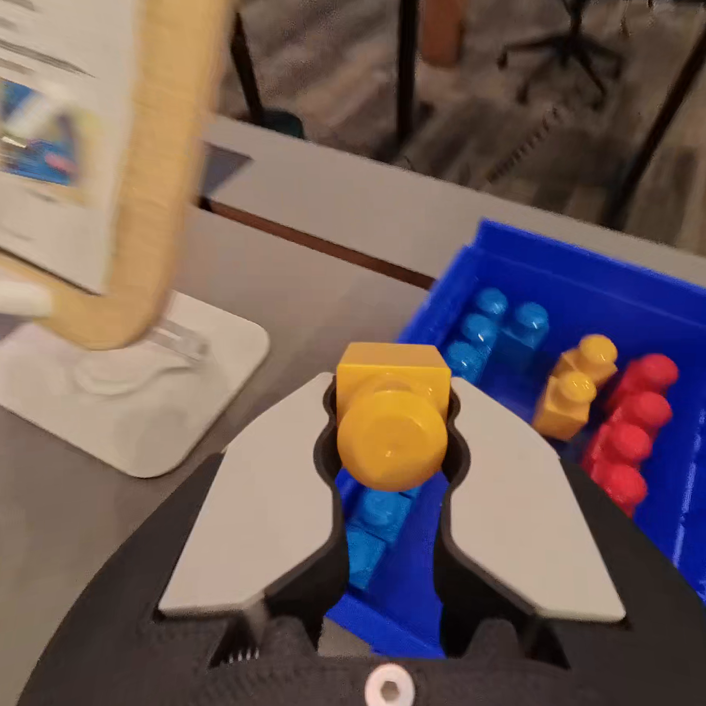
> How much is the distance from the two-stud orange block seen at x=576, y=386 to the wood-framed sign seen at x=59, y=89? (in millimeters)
Roughly 318 millimeters.
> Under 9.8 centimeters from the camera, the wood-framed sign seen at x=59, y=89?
No.
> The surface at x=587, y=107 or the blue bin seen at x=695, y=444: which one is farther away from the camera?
The surface at x=587, y=107.
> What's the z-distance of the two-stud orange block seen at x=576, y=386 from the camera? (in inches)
Roughly 11.0 inches.
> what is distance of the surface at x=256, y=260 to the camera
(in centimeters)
Roughly 47.3 centimeters.
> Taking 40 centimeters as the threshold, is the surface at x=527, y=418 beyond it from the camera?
No.
